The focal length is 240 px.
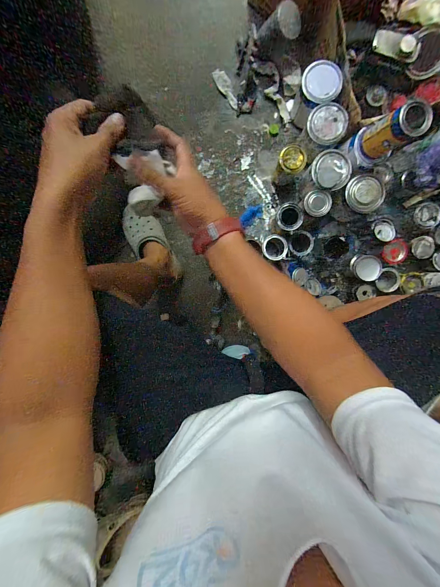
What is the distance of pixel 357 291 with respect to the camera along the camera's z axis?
0.79 metres

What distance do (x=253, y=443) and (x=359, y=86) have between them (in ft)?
3.00

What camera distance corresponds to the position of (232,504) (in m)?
0.24

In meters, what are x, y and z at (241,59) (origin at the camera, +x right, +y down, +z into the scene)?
(0.066, -0.724, 0.747)

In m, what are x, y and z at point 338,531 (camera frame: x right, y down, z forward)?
(0.093, 0.187, 0.190)

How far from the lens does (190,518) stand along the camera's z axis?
8.90 inches

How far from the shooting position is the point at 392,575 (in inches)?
6.15

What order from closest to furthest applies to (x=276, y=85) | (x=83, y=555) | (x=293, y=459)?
(x=83, y=555) < (x=293, y=459) < (x=276, y=85)

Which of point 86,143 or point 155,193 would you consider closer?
point 86,143

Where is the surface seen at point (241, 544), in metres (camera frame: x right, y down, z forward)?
(0.018, 0.210, 0.202)

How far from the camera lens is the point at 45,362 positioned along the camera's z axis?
26.5 centimetres

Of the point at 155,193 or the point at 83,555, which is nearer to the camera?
the point at 83,555

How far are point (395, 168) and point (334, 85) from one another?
31.1 centimetres

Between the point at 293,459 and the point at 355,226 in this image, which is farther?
the point at 355,226

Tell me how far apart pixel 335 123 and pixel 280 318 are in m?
0.65

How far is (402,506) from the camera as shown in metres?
0.18

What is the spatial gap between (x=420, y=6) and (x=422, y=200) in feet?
1.55

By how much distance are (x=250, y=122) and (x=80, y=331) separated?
2.703ft

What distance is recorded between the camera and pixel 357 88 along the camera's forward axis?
0.67 m

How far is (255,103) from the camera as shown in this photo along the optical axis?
778 millimetres

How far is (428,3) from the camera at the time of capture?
0.60 meters

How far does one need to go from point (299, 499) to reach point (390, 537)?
7.5cm

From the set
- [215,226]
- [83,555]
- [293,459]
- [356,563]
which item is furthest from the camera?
[215,226]
